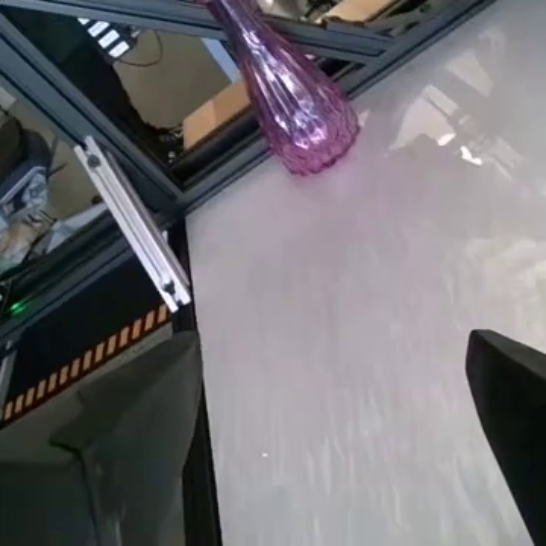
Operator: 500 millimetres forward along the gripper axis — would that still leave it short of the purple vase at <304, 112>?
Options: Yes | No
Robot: No
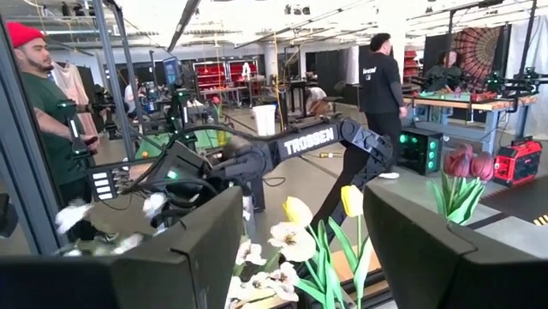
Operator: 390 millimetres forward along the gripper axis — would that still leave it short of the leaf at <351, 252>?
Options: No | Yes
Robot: No
